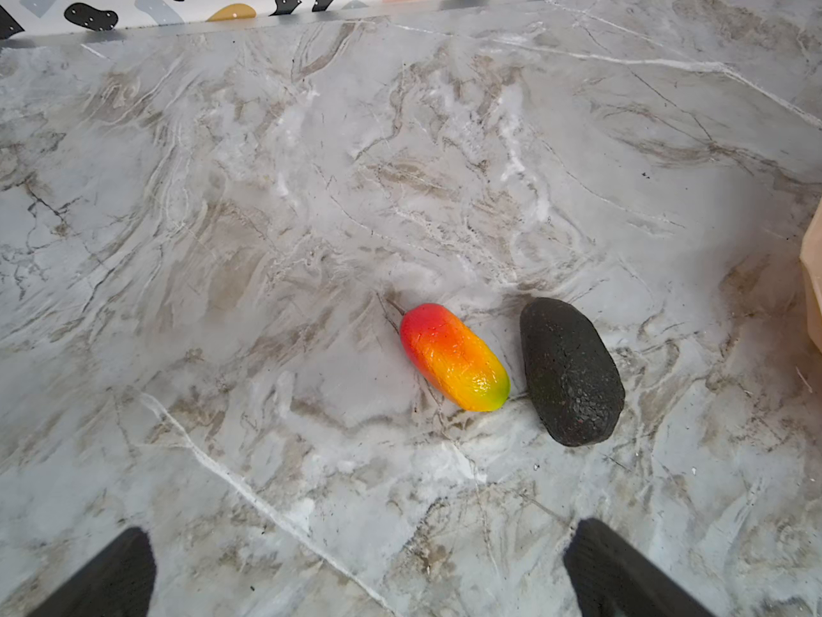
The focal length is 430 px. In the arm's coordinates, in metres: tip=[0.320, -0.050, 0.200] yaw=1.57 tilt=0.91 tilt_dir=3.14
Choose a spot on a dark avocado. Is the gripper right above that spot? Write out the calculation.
Dark avocado: at (570, 371)
Going straight down, the gripper lands at: (356, 531)
Offset right in the image ≈ 0.129 m
Offset up in the image ≈ 0.079 m
Image right, in the arm's axes = (cos(yaw), sin(yaw)) = (cos(1.57), sin(1.57)) = (0.001, 1.000)
Image up, in the arm's axes = (-sin(yaw), cos(yaw)) = (-1.000, 0.001)
Move = offset right × image right + offset up × image up = 0.129 × (0.001, 1.000) + 0.079 × (-1.000, 0.001) = (-0.079, 0.129) m
New position = tip + move = (0.320, -0.050) + (-0.079, 0.129) = (0.241, 0.079) m
Length of the move = √((-0.079)² + 0.129²) = 0.151 m
Lined up (within 0.02 m)? 0.151 ≥ 0.02, so no
